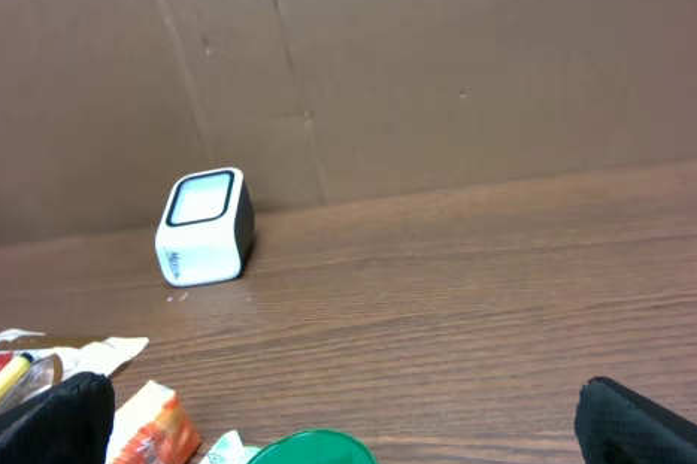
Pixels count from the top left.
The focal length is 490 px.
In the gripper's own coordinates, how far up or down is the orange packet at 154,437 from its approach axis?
165 millimeters down
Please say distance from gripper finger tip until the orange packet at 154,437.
about 243 millimeters
